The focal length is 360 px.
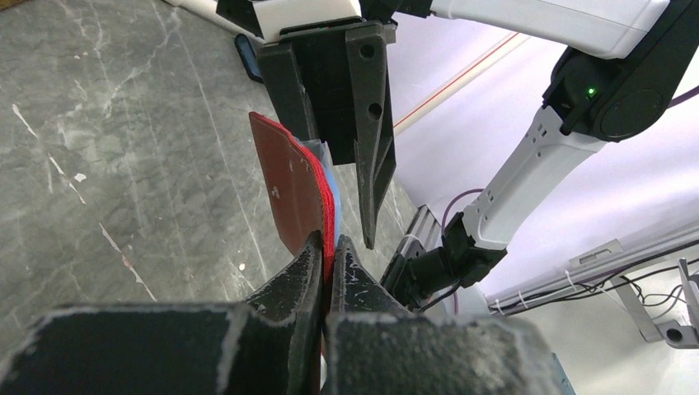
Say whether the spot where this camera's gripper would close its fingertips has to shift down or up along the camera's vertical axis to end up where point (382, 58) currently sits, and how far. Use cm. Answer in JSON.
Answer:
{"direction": "up", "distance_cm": 9.3}

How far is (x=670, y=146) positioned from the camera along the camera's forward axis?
25.26 inches

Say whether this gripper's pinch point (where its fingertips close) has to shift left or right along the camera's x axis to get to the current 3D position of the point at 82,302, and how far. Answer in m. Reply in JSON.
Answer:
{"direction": "left", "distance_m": 0.156}

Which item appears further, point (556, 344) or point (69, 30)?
point (556, 344)

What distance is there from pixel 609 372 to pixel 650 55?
1.08 metres

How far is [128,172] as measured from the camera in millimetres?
282

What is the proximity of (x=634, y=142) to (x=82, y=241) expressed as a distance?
2.755 feet

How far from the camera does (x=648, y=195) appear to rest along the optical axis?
2.259ft

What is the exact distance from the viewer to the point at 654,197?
2.252 feet

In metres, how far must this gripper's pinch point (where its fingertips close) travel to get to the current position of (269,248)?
0.23

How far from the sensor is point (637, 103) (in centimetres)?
30.8

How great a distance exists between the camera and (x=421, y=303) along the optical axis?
0.55 metres

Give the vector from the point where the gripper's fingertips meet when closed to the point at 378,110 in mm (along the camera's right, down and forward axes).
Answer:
(24, -69, 58)

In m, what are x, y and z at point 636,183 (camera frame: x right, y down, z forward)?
(0.562, -0.031, 0.686)

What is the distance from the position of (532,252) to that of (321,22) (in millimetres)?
768

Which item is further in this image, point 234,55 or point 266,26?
point 234,55

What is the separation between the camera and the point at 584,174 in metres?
0.71

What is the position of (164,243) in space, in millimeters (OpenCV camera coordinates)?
(-144, 35, 276)

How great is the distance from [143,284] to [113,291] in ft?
0.07

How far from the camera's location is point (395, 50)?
2.466 feet

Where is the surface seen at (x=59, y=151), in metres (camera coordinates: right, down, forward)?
(-0.204, -0.034, 0.248)

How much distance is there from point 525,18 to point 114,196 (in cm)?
34.0

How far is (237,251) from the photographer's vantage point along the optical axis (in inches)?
13.03

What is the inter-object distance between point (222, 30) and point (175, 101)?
204mm

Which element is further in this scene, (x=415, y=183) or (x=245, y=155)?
(x=415, y=183)

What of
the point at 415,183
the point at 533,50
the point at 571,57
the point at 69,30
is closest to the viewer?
the point at 69,30

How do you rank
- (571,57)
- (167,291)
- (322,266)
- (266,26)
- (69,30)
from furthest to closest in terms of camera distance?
(571,57)
(69,30)
(167,291)
(266,26)
(322,266)
